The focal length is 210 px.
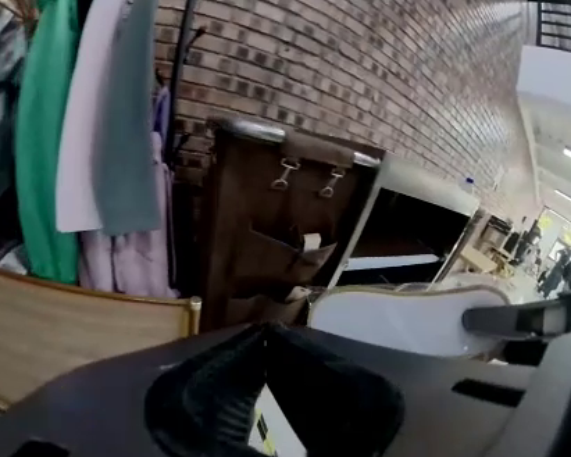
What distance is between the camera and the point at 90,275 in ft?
1.41

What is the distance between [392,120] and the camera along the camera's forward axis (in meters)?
1.00

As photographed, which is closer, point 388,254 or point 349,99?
point 388,254

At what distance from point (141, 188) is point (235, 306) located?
13.36 inches

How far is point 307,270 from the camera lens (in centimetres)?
46.6

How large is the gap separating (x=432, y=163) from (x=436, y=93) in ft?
1.55

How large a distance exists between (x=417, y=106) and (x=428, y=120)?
0.15m

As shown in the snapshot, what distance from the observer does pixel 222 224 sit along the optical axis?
40.6 centimetres

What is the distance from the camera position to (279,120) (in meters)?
0.78

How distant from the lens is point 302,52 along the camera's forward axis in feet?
2.20

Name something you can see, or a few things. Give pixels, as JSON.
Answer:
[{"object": "board", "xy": [27, 341]}, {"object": "slipper", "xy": [400, 321]}]

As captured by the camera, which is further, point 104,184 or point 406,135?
point 406,135

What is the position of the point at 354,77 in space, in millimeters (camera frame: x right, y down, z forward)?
(323, -671, 801)

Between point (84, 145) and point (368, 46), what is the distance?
3.644 ft

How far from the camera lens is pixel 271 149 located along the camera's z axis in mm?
341

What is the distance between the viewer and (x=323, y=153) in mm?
354

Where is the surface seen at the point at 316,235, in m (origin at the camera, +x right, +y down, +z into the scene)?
(0.060, 0.014, 0.407)

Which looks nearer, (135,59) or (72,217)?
(135,59)
